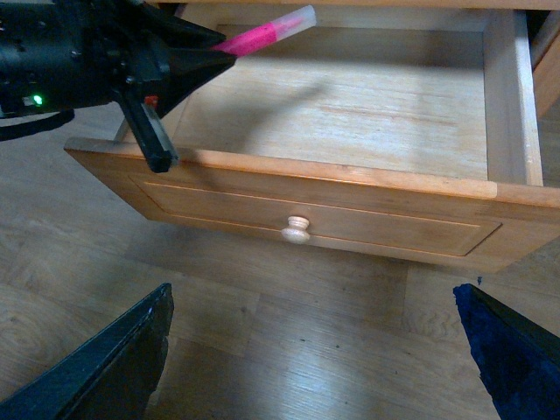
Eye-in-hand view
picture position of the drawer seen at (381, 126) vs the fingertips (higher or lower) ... Higher
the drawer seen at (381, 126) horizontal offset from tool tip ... Right 9.8 cm
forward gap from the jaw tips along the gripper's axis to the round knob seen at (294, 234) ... 16.4 cm
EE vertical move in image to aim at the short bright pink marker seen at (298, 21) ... Up
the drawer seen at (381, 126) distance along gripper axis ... 29.0 cm
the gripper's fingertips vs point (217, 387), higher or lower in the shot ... Higher
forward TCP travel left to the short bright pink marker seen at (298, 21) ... 27.5 cm
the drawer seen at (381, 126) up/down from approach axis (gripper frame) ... Down 3.4 cm
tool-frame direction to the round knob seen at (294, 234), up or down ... Down
